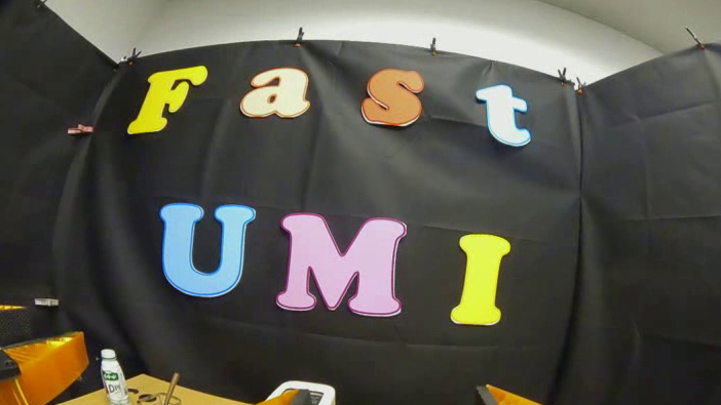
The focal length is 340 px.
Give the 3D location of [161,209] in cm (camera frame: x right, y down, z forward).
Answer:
(-67.6, 0.3, 98.5)

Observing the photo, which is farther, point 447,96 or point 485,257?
point 447,96

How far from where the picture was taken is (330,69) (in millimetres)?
1263

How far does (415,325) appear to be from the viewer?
0.918 m

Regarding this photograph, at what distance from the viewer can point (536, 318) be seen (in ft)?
2.995

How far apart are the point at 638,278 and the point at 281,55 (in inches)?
62.90

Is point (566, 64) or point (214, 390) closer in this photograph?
point (214, 390)

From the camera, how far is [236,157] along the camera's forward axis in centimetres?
108.6

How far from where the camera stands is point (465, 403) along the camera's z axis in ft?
2.701

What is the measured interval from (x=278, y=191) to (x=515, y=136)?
0.884 meters

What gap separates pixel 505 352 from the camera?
0.879 m

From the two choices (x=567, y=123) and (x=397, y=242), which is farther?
(x=567, y=123)

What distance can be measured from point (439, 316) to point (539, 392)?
498mm

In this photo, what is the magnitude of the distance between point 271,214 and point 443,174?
58.3 centimetres

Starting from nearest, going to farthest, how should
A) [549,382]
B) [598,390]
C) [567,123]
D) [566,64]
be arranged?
[598,390] → [549,382] → [567,123] → [566,64]

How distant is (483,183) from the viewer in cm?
107.8

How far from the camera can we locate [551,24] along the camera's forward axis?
1475 mm

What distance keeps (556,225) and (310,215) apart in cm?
83.8

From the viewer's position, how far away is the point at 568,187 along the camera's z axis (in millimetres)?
1069

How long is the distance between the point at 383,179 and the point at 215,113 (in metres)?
0.688

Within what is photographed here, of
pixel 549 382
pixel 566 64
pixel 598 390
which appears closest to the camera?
pixel 598 390

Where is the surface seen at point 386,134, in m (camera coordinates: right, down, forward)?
(0.088, -0.274, 1.155)

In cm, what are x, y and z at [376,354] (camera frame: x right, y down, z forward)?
(4.0, 50.7, 88.9)
